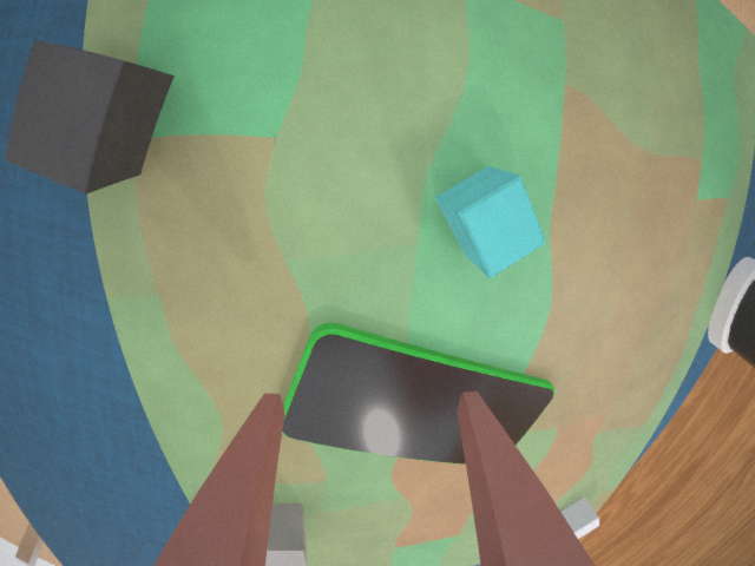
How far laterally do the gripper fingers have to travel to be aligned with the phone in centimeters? 1.4 centimetres right
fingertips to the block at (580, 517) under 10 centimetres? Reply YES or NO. NO
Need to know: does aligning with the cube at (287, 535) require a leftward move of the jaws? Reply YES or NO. YES
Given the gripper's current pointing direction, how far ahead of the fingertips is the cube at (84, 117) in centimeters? 0.9 centimetres
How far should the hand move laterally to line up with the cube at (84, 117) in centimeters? 8.4 centimetres left
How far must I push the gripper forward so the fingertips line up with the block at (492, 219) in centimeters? 3.2 centimetres
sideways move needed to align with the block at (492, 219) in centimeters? 4.4 centimetres right
